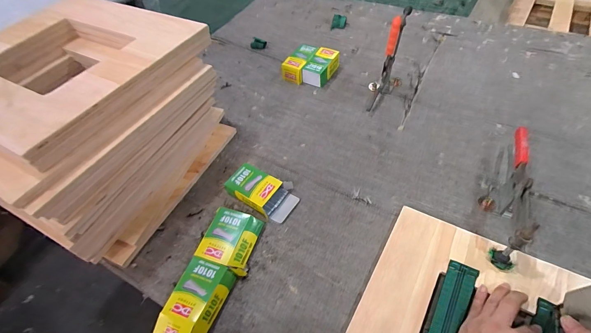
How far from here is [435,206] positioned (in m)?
0.625

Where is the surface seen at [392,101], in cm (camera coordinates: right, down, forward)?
(26.6, -17.8, 82.1)

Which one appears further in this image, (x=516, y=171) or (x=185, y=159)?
(x=185, y=159)

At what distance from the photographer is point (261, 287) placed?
0.555 m

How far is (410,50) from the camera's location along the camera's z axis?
95.2cm

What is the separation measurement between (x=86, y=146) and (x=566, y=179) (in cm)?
93.1

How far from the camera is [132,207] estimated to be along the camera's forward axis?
1.977 feet

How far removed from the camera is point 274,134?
2.603 ft

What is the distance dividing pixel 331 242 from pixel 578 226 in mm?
472

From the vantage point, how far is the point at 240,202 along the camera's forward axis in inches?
26.40

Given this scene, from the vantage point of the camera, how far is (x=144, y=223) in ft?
2.038

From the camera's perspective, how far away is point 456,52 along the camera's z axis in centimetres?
93.2

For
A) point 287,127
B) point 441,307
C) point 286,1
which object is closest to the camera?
point 441,307

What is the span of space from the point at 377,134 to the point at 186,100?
0.457 metres

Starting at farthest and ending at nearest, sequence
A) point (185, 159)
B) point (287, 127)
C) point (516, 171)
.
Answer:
1. point (287, 127)
2. point (185, 159)
3. point (516, 171)

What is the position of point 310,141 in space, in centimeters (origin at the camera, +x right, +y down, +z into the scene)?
(3.9, -6.5, 76.6)

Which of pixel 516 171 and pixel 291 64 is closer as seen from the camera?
pixel 516 171

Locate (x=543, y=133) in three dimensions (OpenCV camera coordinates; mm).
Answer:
(595, -79, 717)

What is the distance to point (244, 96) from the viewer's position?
89.1cm

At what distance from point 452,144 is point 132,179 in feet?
2.331

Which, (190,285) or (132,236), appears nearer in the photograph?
(190,285)

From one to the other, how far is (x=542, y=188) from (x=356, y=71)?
553 millimetres

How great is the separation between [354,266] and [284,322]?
0.528 ft
